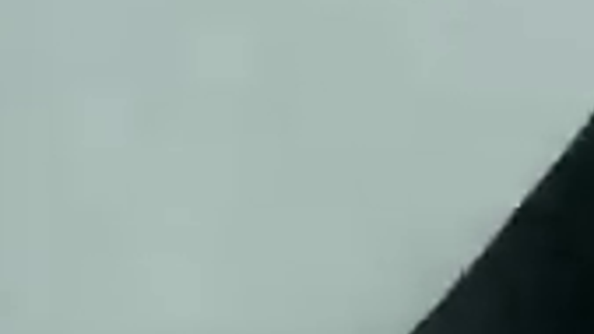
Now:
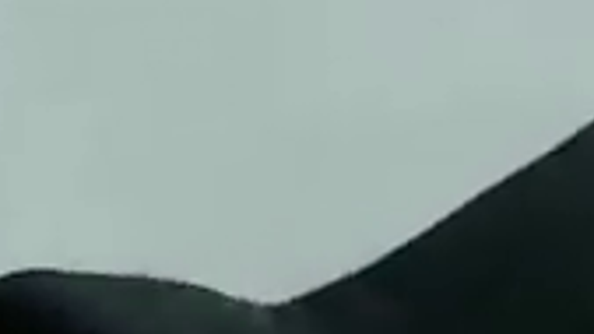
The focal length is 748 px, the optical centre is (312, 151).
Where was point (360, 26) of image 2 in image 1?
[421, 14]
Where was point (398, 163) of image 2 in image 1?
[469, 130]
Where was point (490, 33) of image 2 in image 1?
[542, 5]
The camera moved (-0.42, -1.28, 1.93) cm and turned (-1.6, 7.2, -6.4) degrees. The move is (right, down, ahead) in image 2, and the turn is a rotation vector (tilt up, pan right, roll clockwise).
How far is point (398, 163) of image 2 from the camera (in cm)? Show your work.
In image 1: (469, 130)
Lens distortion: small
Without the rotation = (469, 130) rotated by (1.6, -7.2, 6.4) degrees = (376, 122)
Parallax in y = 122 - 163 = -41 px
Pixels from centre = 122 - 151 = -29 px
Depth = (focal length × move down - pixels from centre × move ahead) / parallax = (748 × (-1.28) - (-29) × 1.93) / (-41) = (-957.44 - (-55.97)) / (-41) = -901.47 / (-41) = 22.0 cm
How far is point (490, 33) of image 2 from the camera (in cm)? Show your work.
In image 1: (542, 5)
Lens distortion: too large to triangulate
Depth by eye ≈ 25.6 cm
